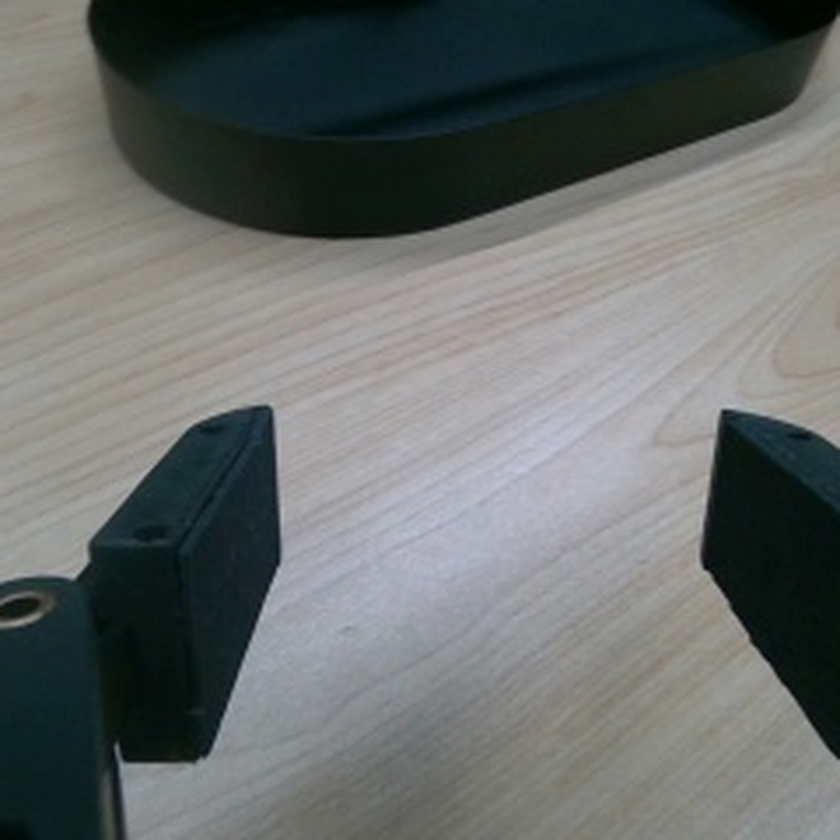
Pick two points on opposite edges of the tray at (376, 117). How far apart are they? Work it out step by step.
Actual size ≈ 22.4 cm
Opposite edges: (110, 119), (750, 119)
Size in pixels = 750 - 110 = 640 px
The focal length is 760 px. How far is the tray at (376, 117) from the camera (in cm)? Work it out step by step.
Distance from the camera = focal length * actual size / size in pixels = 760 * 22.4 / 640 = 26.6 cm
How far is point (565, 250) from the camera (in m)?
0.224
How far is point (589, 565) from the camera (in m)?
0.154
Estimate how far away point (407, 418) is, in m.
0.176
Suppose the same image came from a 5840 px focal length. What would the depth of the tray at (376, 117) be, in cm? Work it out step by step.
Distance from the camera = focal length * actual size / size in pixels = 5840 * 22.4 / 640 = 204.4 cm
